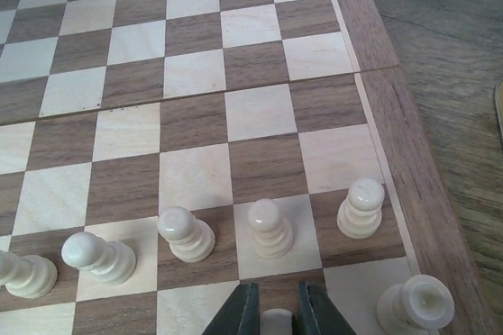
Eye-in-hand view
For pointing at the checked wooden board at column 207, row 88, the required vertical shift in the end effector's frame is up.
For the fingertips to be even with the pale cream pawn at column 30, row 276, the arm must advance 0.9 inches.
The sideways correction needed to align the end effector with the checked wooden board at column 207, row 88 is 1.3 inches to the left.
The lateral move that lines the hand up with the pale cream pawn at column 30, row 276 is 3.4 inches to the left.
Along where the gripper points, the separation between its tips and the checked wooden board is 3.9 inches.
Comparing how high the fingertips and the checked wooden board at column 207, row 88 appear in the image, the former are lower.
